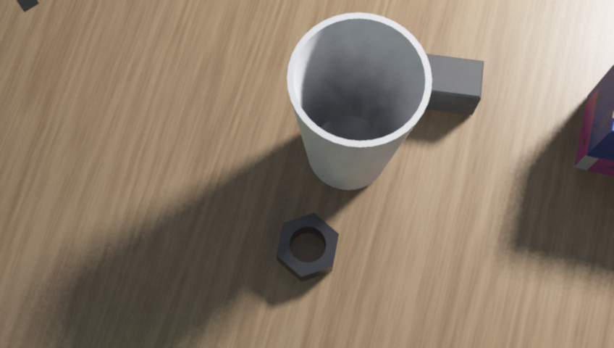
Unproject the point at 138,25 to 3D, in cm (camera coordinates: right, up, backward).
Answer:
(-10.4, 9.2, -54.3)

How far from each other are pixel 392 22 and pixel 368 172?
8.7cm

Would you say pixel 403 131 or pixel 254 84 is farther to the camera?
pixel 254 84

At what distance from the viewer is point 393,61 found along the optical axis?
447mm

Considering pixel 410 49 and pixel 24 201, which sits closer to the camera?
pixel 410 49

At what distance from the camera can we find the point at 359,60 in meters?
0.46

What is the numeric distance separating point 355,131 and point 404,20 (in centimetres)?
8.1

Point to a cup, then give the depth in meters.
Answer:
(357, 95), 0.497 meters

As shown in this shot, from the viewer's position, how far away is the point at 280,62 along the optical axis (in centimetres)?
53.6

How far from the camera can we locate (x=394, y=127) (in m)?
0.48

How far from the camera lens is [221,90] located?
531 mm

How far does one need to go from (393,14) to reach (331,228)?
5.80 inches

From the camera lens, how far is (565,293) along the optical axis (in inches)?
19.54

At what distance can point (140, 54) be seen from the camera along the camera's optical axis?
0.54 m

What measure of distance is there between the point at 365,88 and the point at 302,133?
60 millimetres

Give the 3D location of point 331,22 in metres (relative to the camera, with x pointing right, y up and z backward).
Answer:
(0.012, 0.073, -0.422)

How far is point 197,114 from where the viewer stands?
52.6cm

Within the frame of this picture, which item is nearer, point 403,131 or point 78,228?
point 403,131
